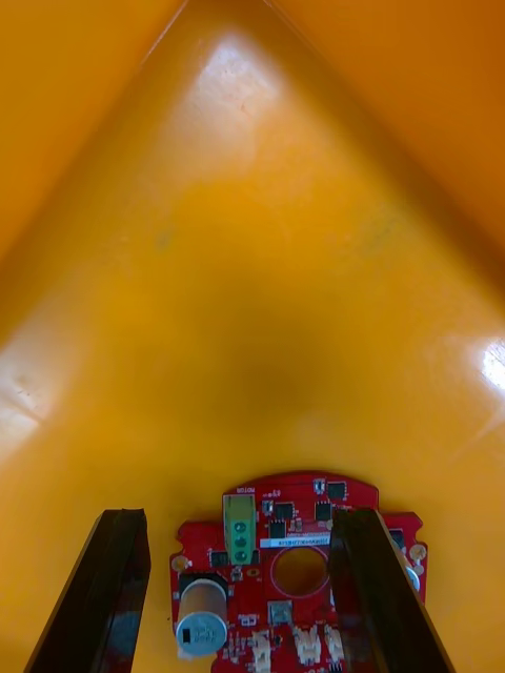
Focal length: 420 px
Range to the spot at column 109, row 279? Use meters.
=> 0.119
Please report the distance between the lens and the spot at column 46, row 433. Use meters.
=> 0.132
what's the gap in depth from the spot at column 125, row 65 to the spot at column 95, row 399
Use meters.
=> 0.028
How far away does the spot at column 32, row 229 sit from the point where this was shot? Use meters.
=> 0.114
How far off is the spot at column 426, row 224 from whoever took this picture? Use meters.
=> 0.118
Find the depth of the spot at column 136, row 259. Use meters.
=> 0.118
